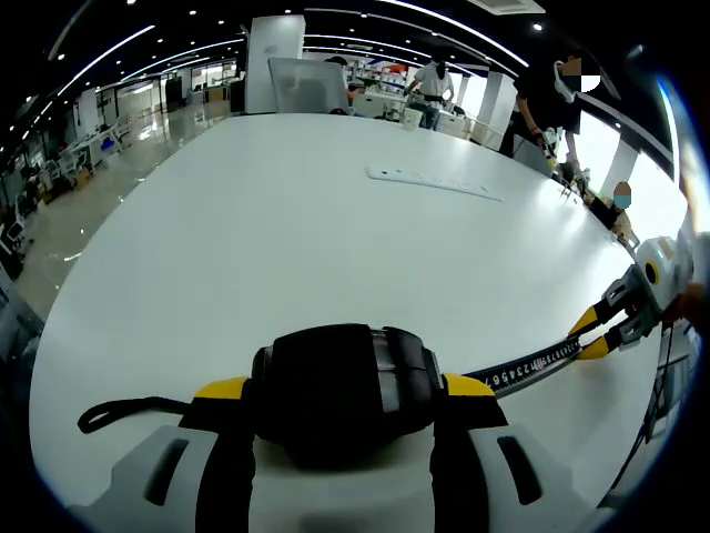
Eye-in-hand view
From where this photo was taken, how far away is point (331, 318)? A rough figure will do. 18 cm.
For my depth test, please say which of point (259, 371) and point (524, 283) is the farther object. Point (524, 283).
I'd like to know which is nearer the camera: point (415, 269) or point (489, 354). Point (489, 354).
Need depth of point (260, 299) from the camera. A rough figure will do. 18 cm.
